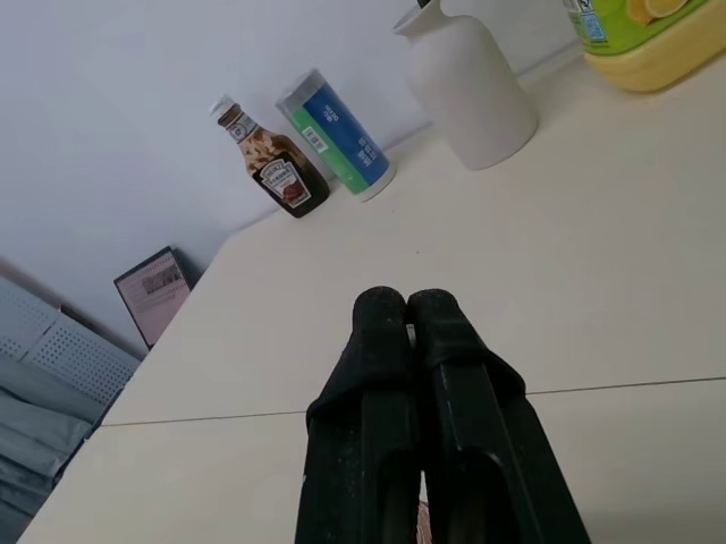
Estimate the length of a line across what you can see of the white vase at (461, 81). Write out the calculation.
Actual size ≈ 7.8 cm
Edges: (422, 104), (504, 58)
Size in pixels = √((504 - 422)² + (104 - 58)²) = 94 px
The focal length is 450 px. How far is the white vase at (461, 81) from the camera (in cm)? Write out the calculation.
Depth = focal length · actual size / size in pixels = 450 · 7.8 / 94 = 37.3 cm
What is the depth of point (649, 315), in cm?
21.9
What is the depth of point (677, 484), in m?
0.166
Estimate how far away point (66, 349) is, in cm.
144.0
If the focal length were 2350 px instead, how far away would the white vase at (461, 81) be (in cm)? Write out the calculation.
Depth = focal length · actual size / size in pixels = 2350 · 7.8 / 94 = 195.0 cm
